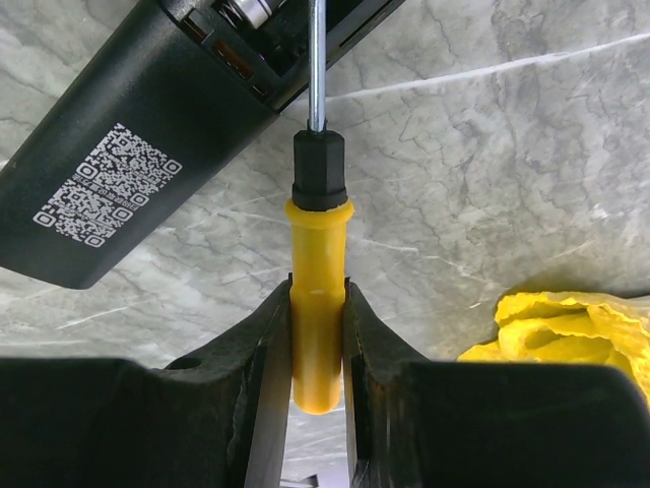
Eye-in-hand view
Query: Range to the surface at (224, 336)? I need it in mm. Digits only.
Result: 93
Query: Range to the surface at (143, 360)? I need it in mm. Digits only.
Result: 201
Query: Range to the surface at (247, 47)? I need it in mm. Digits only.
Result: 88
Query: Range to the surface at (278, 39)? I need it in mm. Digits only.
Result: 91
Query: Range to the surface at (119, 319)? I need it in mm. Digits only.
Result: 172
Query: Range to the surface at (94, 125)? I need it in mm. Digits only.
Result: 94
